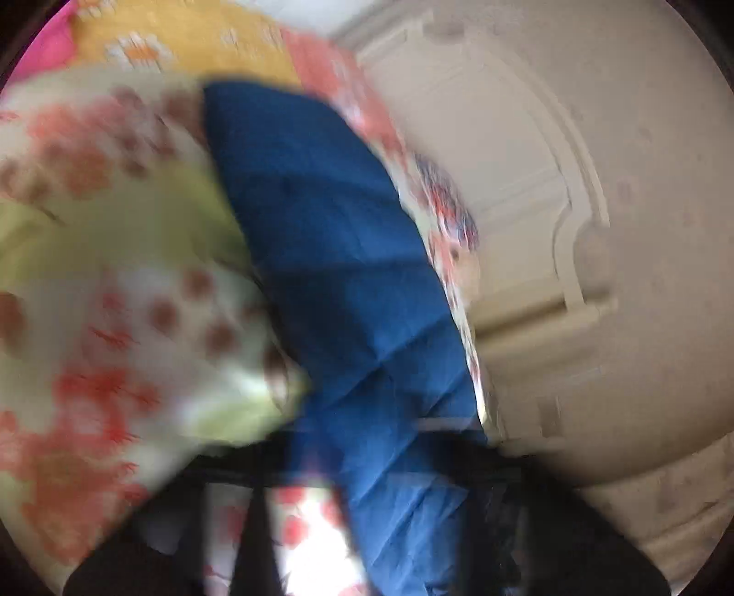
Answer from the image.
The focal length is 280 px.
Input: The spot at (x=565, y=350) vs the spot at (x=509, y=408), which is nearer the lens?
Output: spot at (x=565, y=350)
Input: Can you tell how far the spot at (x=407, y=101) is from the camera (m)?
Output: 0.942
Input: Along the viewing direction, how far away is the spot at (x=588, y=291) (m)?
Output: 0.743
Input: Is the gap between the camera and the spot at (x=535, y=130) smaller than 0.3 m? Answer yes or no.
Output: No.
Input: Is it the case that the spot at (x=564, y=233) is closer to the camera than the spot at (x=525, y=443)? Answer yes or no.
Output: Yes.
